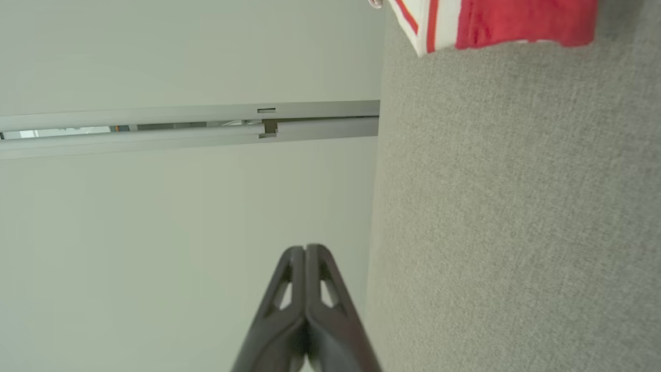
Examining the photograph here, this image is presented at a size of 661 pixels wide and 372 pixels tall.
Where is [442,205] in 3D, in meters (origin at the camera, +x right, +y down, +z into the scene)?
(0.078, 0.014, 0.288)

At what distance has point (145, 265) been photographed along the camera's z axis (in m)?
0.862

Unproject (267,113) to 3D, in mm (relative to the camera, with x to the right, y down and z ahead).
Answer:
(-125, -141, 789)

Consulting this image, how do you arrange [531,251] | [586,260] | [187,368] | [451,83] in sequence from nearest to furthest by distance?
[586,260] < [531,251] < [451,83] < [187,368]

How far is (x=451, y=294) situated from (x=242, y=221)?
0.653 m

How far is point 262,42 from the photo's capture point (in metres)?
0.738

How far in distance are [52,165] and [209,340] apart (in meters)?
0.557

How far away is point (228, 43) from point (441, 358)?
638mm

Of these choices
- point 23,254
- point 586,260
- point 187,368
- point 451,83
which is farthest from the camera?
point 187,368

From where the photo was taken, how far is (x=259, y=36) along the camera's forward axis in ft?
2.408

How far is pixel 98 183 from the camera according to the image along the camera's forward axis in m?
0.769

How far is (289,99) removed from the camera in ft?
2.583

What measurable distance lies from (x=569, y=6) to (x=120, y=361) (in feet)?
3.785

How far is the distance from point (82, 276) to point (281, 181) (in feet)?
1.680

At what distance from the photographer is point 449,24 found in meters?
0.173

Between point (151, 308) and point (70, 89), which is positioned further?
point (151, 308)

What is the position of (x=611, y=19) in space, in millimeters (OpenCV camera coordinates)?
(103, -61, 159)

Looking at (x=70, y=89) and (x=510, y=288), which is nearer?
(x=510, y=288)

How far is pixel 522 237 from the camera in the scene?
20.8 centimetres

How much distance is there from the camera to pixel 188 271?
0.887m

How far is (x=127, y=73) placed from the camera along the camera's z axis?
2.334ft

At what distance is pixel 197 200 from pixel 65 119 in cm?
28.9

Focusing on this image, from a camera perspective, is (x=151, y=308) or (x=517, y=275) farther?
(x=151, y=308)
